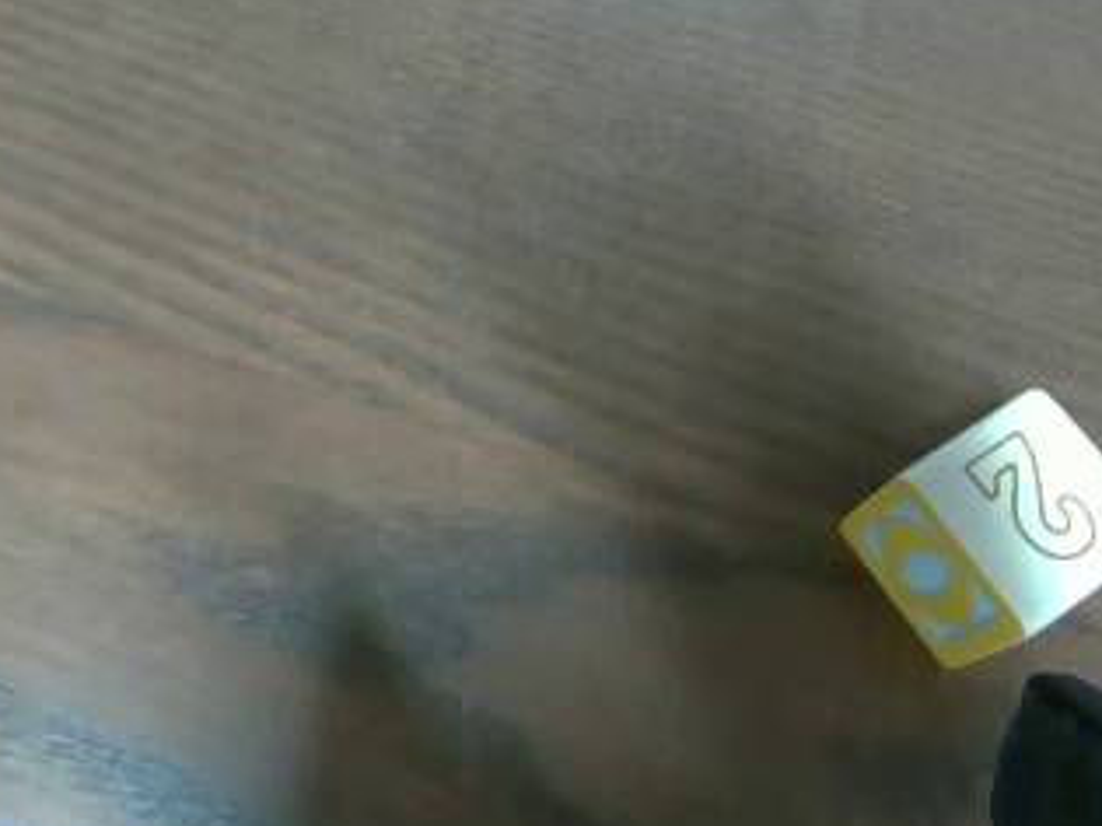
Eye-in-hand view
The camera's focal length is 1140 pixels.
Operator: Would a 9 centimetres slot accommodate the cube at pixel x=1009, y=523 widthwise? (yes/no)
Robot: yes
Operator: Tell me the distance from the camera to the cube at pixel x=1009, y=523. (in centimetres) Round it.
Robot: 17
